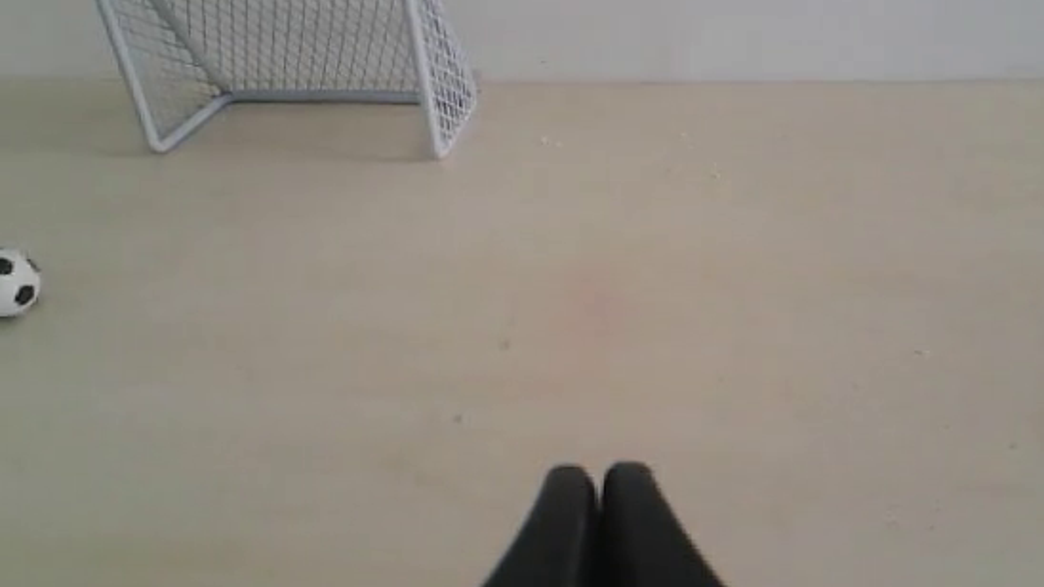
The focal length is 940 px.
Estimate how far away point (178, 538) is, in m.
0.353
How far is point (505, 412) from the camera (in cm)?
39.5
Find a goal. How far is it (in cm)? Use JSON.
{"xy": [288, 39], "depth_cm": 65.1}
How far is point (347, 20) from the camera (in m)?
0.637
